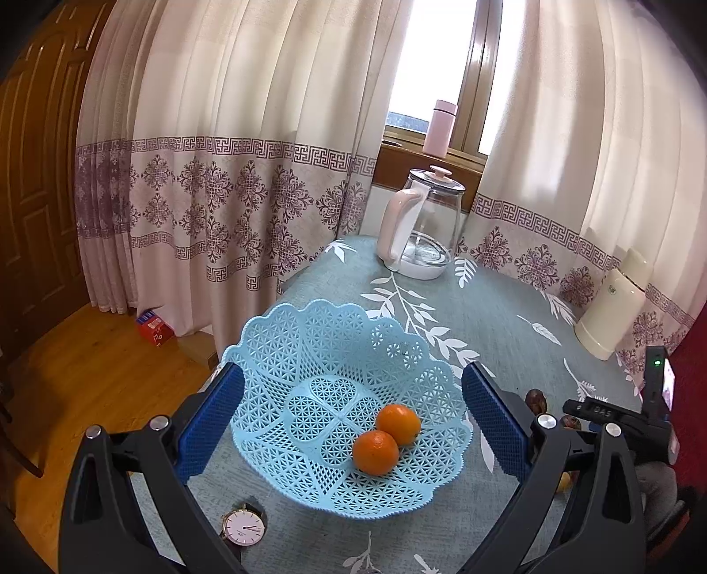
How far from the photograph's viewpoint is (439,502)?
17.5cm

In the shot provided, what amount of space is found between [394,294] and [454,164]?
417 millimetres

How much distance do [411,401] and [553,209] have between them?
24.98 inches

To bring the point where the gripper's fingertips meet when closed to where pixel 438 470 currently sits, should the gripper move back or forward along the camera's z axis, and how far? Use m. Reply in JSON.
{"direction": "forward", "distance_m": 0.045}

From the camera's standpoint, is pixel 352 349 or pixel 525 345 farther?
pixel 525 345

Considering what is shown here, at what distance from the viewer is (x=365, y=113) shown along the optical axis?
0.58m

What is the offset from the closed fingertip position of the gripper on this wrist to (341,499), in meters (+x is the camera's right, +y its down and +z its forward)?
(-0.006, 0.111, 0.017)

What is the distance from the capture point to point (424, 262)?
0.51 m

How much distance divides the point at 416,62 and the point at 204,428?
3.180 feet

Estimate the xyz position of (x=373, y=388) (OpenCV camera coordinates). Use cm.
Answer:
(2.4, 10.6, 27.8)

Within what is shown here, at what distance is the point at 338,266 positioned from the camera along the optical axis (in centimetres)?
46.9

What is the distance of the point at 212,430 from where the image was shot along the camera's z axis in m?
0.08

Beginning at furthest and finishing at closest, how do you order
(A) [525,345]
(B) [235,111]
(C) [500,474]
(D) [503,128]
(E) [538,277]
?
(E) [538,277] → (B) [235,111] → (D) [503,128] → (A) [525,345] → (C) [500,474]

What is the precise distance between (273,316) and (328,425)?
114 mm

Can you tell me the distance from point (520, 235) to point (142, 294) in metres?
1.48

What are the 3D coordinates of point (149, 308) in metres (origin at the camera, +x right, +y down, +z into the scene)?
(-0.978, 0.091, 1.053)

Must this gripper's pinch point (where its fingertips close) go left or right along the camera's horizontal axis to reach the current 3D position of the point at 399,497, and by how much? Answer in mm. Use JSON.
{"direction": "right", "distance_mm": 35}

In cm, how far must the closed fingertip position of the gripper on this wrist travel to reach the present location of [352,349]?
16.6

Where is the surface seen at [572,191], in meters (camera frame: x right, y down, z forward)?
(0.572, -0.252, 0.492)

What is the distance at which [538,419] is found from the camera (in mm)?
63

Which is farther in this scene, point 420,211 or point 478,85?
point 478,85

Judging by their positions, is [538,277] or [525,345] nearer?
[525,345]

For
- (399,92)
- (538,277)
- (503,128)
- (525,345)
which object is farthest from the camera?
(399,92)

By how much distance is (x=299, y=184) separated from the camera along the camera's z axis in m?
0.66

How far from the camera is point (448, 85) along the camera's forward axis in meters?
0.63

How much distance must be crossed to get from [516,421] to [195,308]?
3.858ft

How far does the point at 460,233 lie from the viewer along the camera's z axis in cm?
66.5
